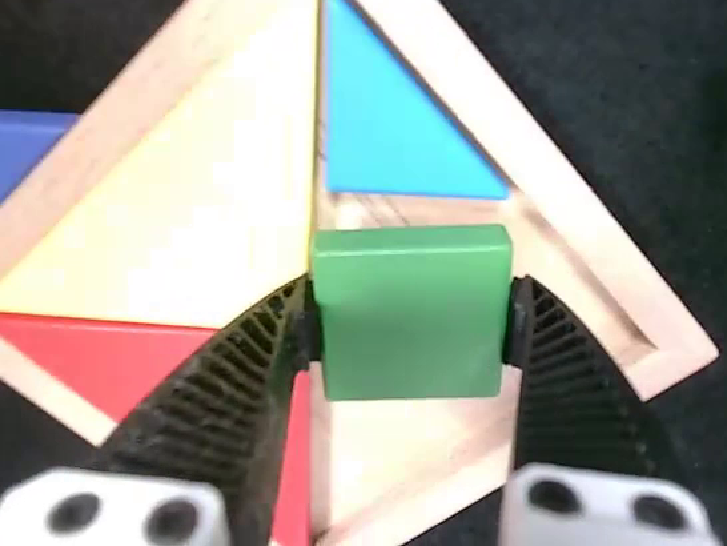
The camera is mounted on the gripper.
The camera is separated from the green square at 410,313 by 12 cm.
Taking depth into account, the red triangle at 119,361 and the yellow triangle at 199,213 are 4 cm apart.
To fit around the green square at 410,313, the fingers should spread 4 cm.
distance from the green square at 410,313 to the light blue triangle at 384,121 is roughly 4 cm
